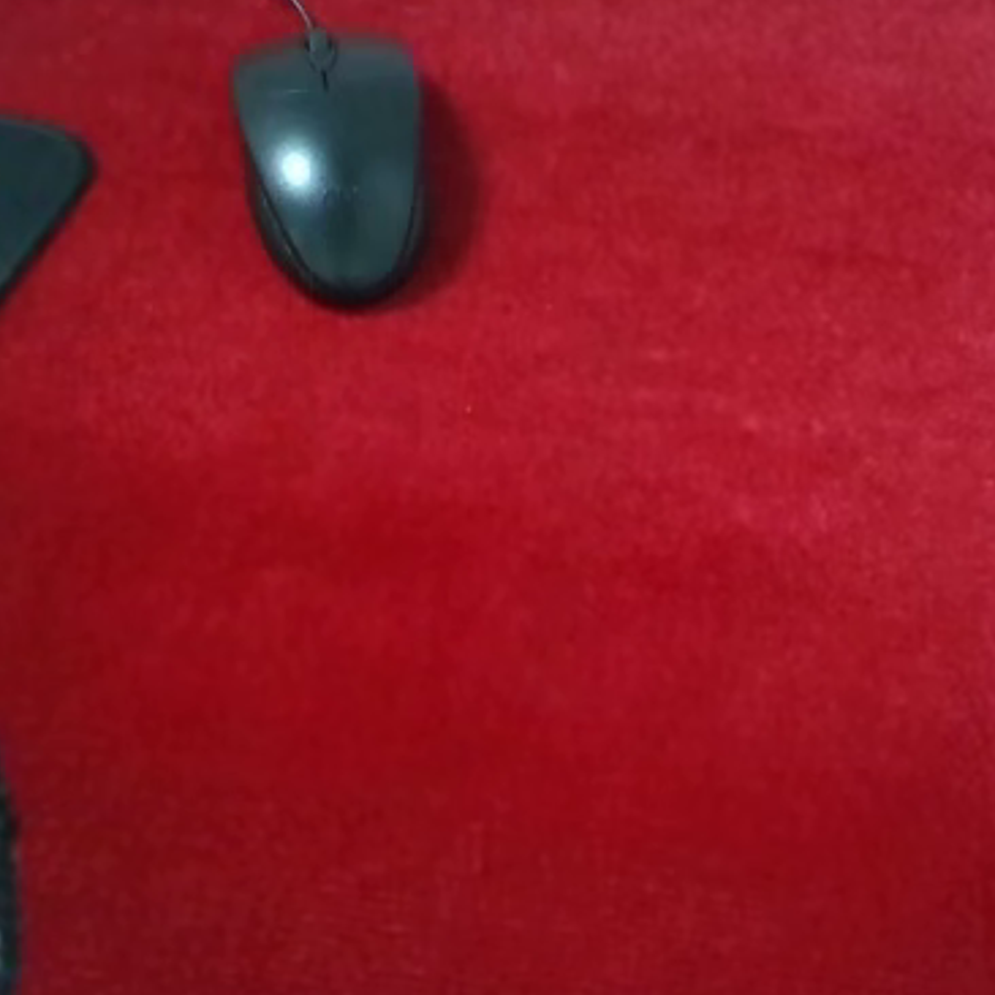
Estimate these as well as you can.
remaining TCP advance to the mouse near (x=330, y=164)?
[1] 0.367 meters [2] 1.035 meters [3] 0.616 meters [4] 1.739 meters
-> 1
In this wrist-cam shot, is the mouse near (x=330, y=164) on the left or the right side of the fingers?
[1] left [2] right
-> 1
